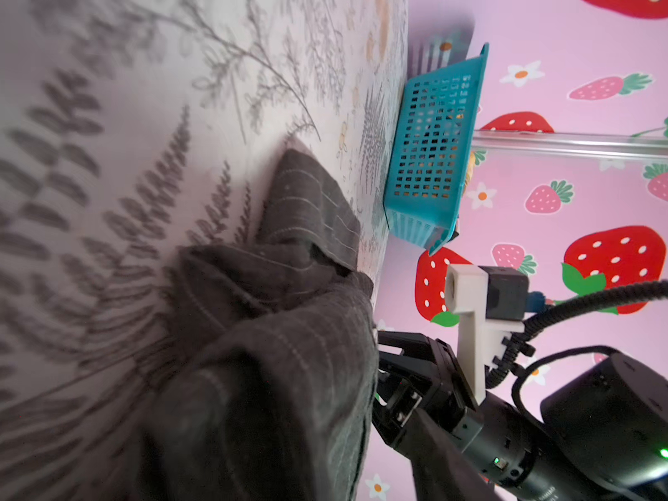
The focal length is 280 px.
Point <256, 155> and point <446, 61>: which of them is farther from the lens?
point <446, 61>

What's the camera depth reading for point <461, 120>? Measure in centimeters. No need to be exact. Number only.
41

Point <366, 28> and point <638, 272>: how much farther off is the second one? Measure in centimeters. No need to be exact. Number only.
43

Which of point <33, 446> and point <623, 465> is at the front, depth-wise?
point <33, 446>

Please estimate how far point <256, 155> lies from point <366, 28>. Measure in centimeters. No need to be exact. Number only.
16

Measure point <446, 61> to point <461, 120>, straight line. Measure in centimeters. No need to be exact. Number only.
16

